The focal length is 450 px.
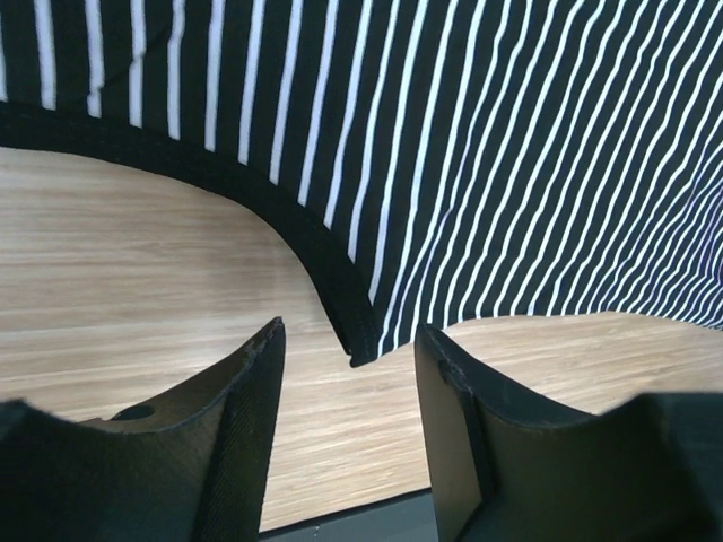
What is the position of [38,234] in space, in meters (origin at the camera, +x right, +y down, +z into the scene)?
(-0.088, -0.011, 0.120)

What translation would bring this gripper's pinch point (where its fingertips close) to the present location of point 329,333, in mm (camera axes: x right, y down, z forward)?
(-10, 6, 28)

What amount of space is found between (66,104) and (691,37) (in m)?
0.216

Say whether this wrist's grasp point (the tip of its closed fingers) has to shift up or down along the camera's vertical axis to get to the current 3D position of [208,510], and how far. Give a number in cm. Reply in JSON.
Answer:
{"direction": "down", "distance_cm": 1.9}

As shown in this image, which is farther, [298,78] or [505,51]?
[505,51]

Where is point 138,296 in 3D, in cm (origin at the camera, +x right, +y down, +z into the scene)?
(-7.1, 0.7, 13.9)

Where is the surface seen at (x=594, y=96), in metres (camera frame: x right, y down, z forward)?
(0.089, -0.068, 0.169)

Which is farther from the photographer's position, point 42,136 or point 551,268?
point 551,268

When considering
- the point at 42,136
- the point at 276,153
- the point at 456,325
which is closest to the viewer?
the point at 42,136

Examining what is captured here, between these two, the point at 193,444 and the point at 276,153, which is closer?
the point at 193,444

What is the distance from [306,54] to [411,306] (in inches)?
4.14

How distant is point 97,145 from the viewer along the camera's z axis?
114 millimetres

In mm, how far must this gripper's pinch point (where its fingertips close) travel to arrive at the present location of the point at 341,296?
22

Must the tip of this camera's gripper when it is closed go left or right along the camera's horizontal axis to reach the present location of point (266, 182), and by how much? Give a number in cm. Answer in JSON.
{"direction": "left", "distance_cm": 2.6}

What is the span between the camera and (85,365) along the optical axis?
14.4cm

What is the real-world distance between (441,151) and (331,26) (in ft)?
0.182

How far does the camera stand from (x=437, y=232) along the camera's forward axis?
172 mm

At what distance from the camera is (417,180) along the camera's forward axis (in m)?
0.157

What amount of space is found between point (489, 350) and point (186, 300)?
14.7 centimetres

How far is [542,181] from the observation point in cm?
18.0

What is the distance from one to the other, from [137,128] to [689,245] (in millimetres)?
273

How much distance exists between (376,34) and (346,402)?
14.9 cm

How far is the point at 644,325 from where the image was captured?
0.890 ft

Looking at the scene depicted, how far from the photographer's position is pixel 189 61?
0.371ft

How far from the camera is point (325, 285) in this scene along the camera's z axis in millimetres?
164

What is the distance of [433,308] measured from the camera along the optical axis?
0.193 metres

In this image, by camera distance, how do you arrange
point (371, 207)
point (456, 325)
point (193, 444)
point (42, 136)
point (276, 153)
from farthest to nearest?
point (456, 325), point (371, 207), point (276, 153), point (42, 136), point (193, 444)
